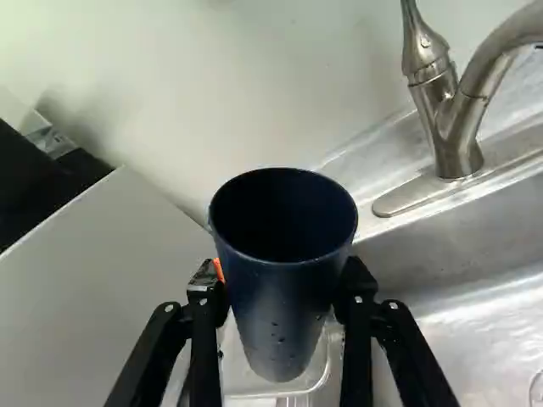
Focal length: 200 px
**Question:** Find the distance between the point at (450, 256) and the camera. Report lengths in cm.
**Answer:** approx. 32.0 cm

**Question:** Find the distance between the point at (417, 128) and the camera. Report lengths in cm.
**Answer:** approx. 34.3 cm

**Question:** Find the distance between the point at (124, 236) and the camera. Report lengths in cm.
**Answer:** approx. 33.8 cm

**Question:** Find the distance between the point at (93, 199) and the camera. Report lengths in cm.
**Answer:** approx. 32.2 cm

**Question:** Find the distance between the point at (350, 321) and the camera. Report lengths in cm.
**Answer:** approx. 10.9 cm

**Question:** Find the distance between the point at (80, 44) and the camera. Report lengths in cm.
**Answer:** approx. 33.1 cm

